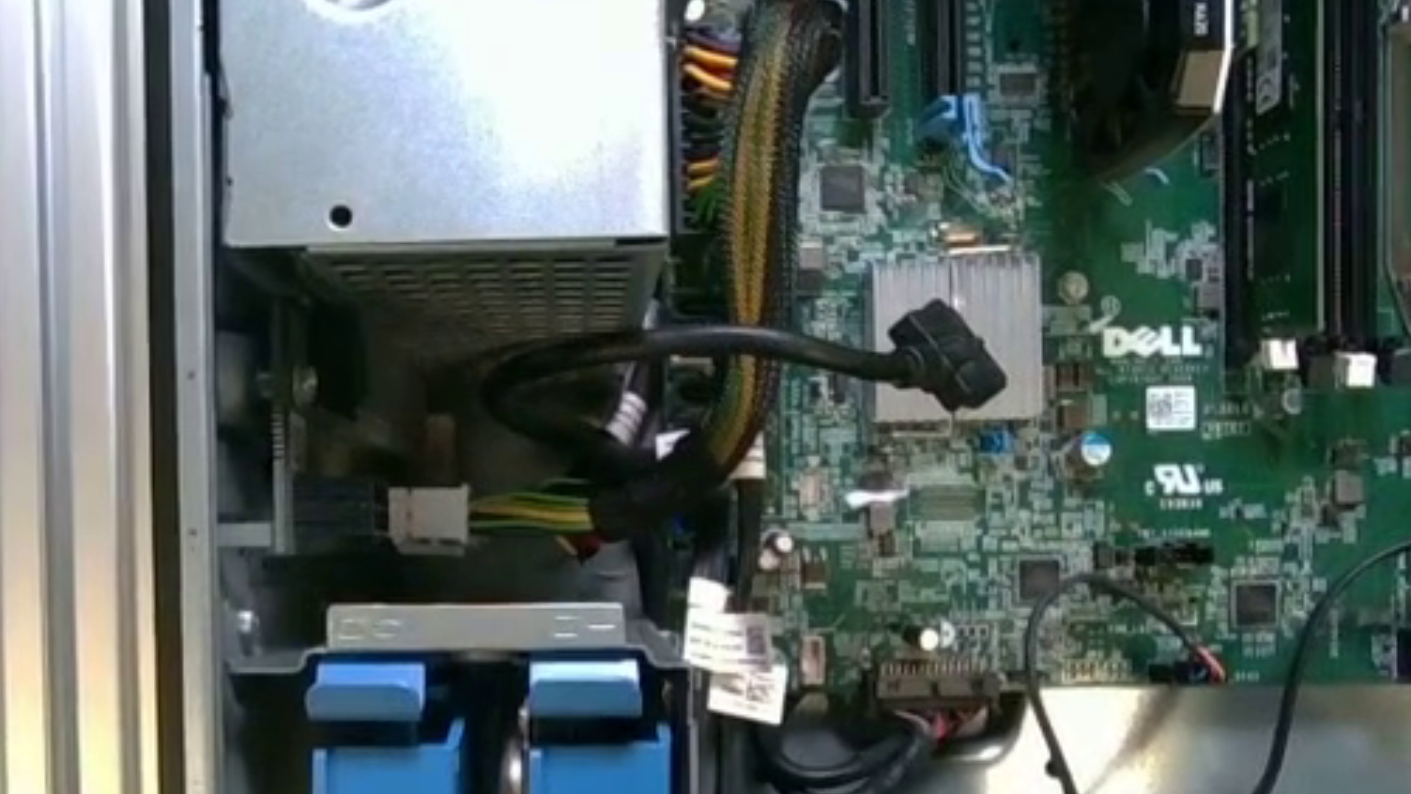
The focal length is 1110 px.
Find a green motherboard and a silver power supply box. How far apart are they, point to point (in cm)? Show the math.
Green motherboard: pixel (1060, 294), depth ~ 29.9 cm
Silver power supply box: pixel (440, 66), depth ~ 15.4 cm
Difference in the image plane ~ 15.3 cm
Depth difference = 29.9 - 15.4 = 14.5 cm
Straight-line distance = sqrt(difference in the image plane**2 + depth difference**2) = sqrt(15.3**2 + 14.5**2) = 21.1 cm
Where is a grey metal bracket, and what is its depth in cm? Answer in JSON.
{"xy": [491, 629], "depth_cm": 16.5}
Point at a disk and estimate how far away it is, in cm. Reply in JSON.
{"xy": [601, 786], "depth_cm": 16.5}
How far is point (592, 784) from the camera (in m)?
0.165
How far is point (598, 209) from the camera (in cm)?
15.4
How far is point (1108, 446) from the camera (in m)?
0.293
